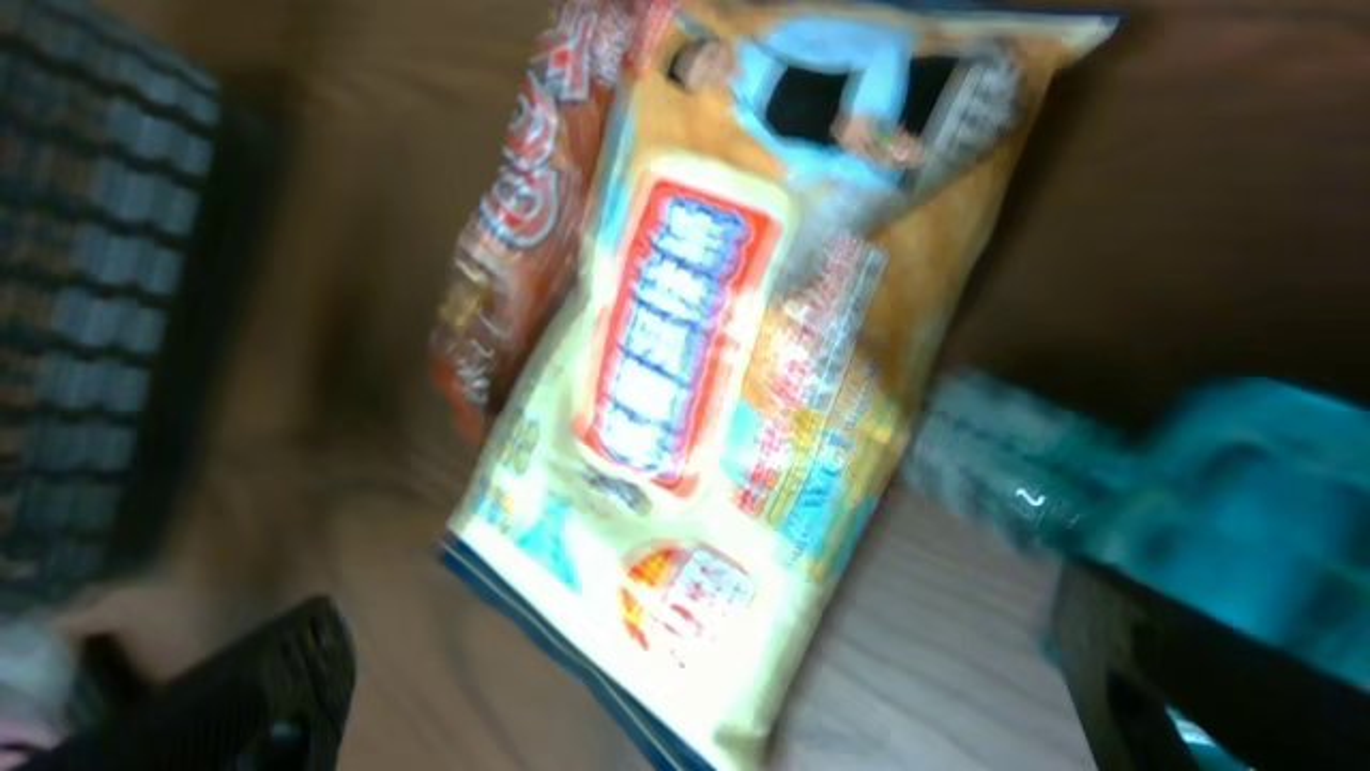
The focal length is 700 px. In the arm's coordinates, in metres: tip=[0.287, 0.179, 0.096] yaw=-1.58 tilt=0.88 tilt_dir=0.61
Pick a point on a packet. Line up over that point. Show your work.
Packet: at (701, 435)
Spot straight below the gripper: (919, 602)
Offset right in the picture: about -0.043 m
Offset up in the picture: about 0.043 m
Picture right, in the arm's axes = (cos(yaw), sin(yaw)) = (cos(-1.58), sin(-1.58)) = (-0.009, -1.000)
Picture up, in the arm's axes = (-sin(yaw), cos(yaw)) = (1.000, -0.009)
Move = offset right * picture right + offset up * picture up = -0.043 * (-0.009, -1.000) + 0.043 * (1.000, -0.009) = (0.043, 0.043) m
Target = tip + move = (0.287, 0.179) + (0.043, 0.043) = (0.330, 0.222) m
Distance to move = sqrt(0.043^2 + 0.043^2) = 0.061 m
Lined up before moving (within 0.02 m)? 0.061 >= 0.02, so no
